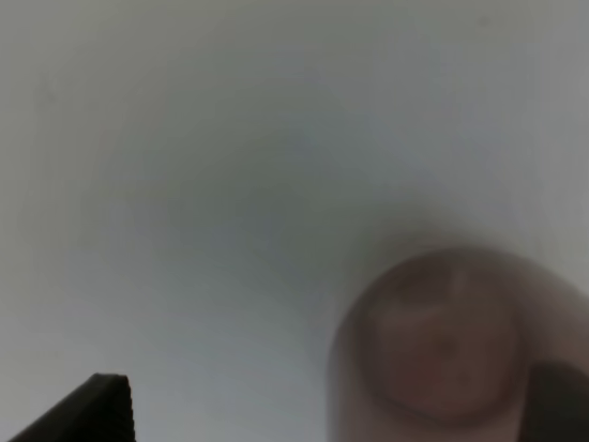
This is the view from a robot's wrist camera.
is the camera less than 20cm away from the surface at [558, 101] Yes.
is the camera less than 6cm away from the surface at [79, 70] No.
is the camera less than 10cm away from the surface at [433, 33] No.
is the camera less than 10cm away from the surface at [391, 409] No.
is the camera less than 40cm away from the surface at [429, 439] Yes.
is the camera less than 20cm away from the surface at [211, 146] Yes.
